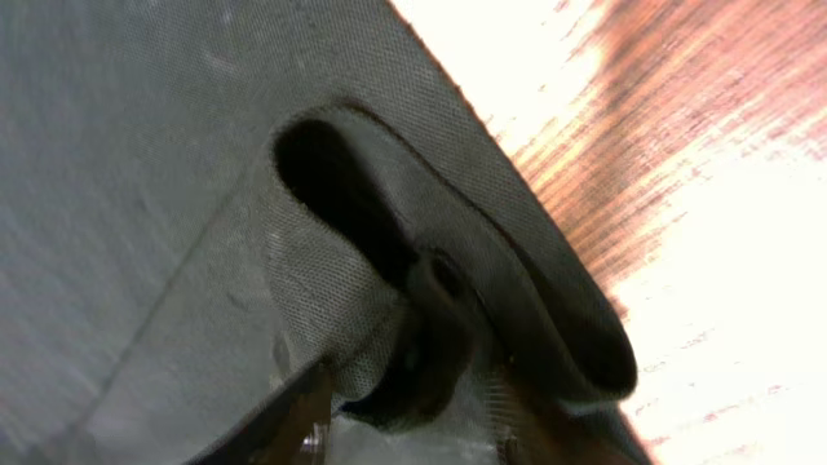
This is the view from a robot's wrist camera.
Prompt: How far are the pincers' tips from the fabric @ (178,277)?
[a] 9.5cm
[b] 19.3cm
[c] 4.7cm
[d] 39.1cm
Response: [a] 9.5cm

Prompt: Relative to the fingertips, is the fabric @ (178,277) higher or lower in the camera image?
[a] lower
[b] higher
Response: [b] higher

